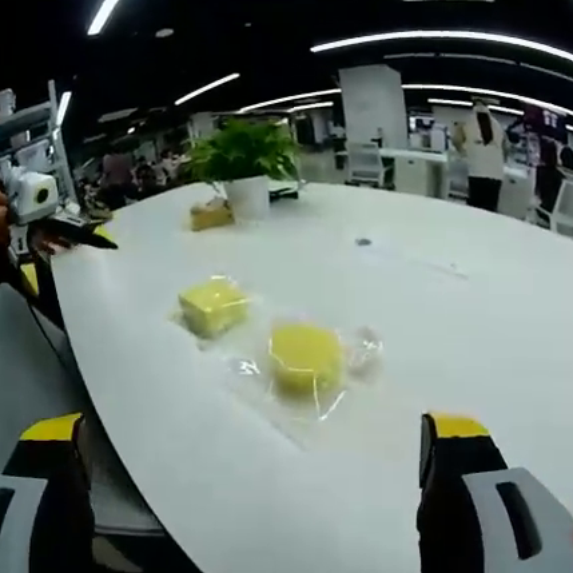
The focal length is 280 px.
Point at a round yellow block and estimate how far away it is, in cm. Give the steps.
Location: (306, 353)
Edges: (270, 359), (342, 359)
Apparent size = 342 - 270 = 72 px
Physical size ≈ 7.5 cm
Distance from the camera = focal length · physical size / apparent size = 280 · 7.5 / 72 = 29.2 cm
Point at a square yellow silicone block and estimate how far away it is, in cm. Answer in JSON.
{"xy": [214, 306], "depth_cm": 38.0}
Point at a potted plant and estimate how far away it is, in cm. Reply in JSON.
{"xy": [249, 152], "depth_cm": 76.1}
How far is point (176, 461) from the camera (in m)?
0.23
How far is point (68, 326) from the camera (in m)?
0.47
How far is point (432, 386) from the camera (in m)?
0.25
